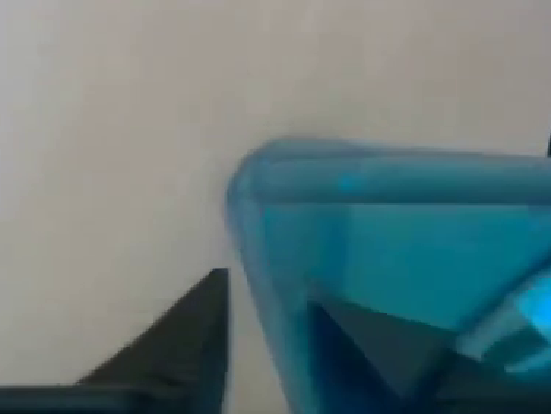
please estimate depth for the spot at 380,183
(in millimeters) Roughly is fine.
231 mm

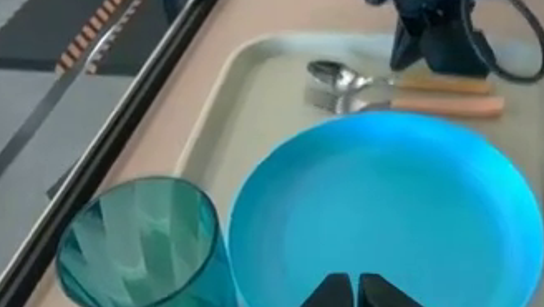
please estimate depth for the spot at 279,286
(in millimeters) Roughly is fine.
428 mm

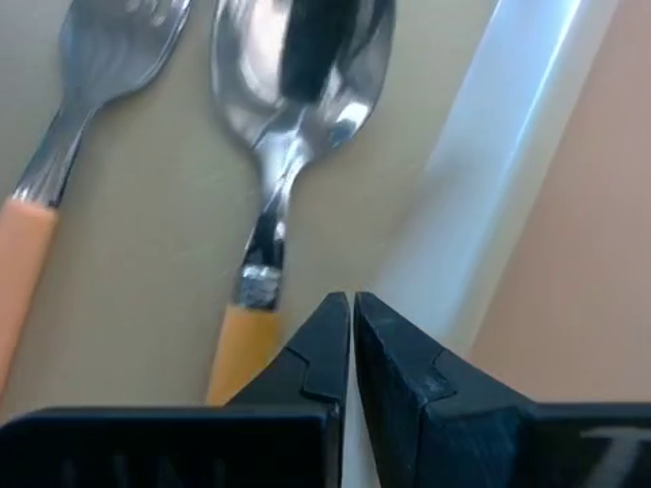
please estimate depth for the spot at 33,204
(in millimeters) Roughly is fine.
105 mm

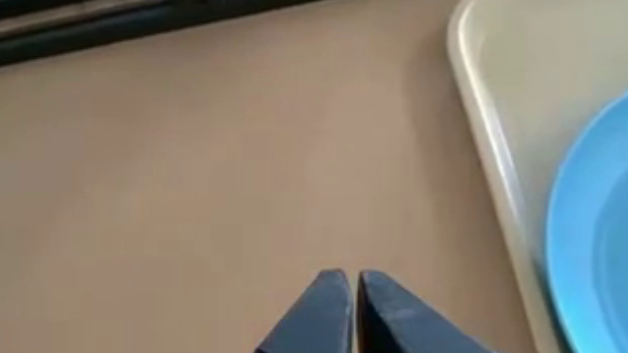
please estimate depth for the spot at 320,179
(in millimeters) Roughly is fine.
411 mm

